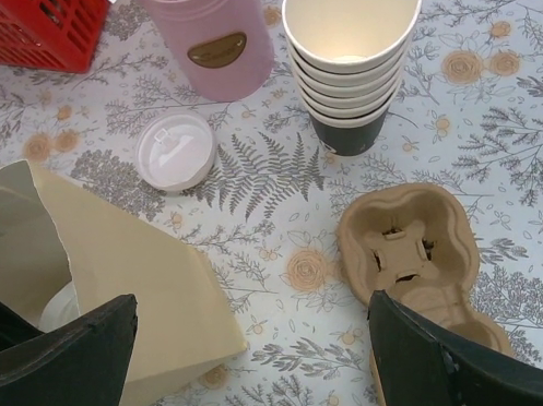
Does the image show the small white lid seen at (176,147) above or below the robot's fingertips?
above
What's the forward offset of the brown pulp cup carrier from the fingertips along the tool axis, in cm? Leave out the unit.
17.6
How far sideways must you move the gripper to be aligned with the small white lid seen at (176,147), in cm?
left by 8.8
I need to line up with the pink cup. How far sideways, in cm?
left by 3.6
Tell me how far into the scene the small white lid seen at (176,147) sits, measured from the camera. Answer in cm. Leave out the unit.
47.5
